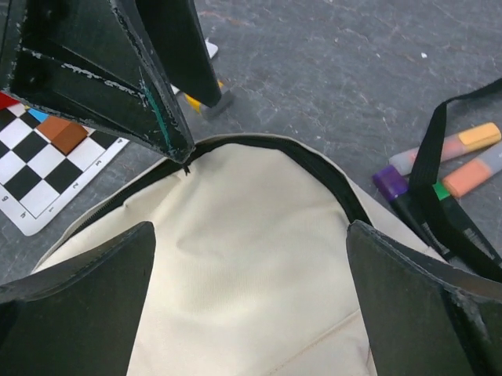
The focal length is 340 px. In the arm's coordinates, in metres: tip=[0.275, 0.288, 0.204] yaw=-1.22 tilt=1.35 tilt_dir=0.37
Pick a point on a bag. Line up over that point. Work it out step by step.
Bag: at (252, 307)
Spot straight below the gripper: (266, 275)
Offset right in the picture ≈ -0.011 m
Offset up in the picture ≈ -0.021 m
Picture right, in the arm's axes = (cos(yaw), sin(yaw)) = (cos(-1.22), sin(-1.22)) = (0.344, -0.939)
Picture up, in the arm's axes = (-sin(yaw), cos(yaw)) = (0.939, 0.344)
Move = offset right × picture right + offset up × picture up = -0.011 × (0.344, -0.939) + (-0.021) × (0.939, 0.344) = (-0.024, 0.003) m
New position = tip + move = (0.275, 0.288) + (-0.024, 0.003) = (0.251, 0.291) m
Length of the move = √((-0.024)² + 0.003²) = 0.024 m
Lined up before the move (within 0.02 m)? 0.024 ≥ 0.02, so no
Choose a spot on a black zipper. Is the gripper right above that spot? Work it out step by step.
Black zipper: at (312, 162)
Spot straight below the gripper: (266, 275)
Offset right in the picture ≈ 0.037 m
Offset up in the picture ≈ 0.079 m
Picture right, in the arm's axes = (cos(yaw), sin(yaw)) = (cos(-1.22), sin(-1.22)) = (0.344, -0.939)
Picture up, in the arm's axes = (-sin(yaw), cos(yaw)) = (0.939, 0.344)
Move = offset right × picture right + offset up × picture up = 0.037 × (0.344, -0.939) + 0.079 × (0.939, 0.344) = (0.087, -0.008) m
New position = tip + move = (0.275, 0.288) + (0.087, -0.008) = (0.362, 0.280) m
Length of the move = √(0.087² + (-0.008)²) = 0.087 m
Lined up (within 0.02 m)? 0.087 ≥ 0.02, so no
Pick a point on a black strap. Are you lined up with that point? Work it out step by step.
Black strap: at (450, 236)
Spot straight below the gripper: (266, 275)
Offset right in the picture ≈ 0.166 m
Offset up in the picture ≈ 0.047 m
Picture right, in the arm's axes = (cos(yaw), sin(yaw)) = (cos(-1.22), sin(-1.22)) = (0.344, -0.939)
Picture up, in the arm's axes = (-sin(yaw), cos(yaw)) = (0.939, 0.344)
Move = offset right × picture right + offset up × picture up = 0.166 × (0.344, -0.939) + 0.047 × (0.939, 0.344) = (0.101, -0.140) m
New position = tip + move = (0.275, 0.288) + (0.101, -0.140) = (0.376, 0.148) m
Length of the move = √(0.101² + (-0.140)²) = 0.173 m
Lined up (within 0.02 m)? 0.173 ≥ 0.02, so no
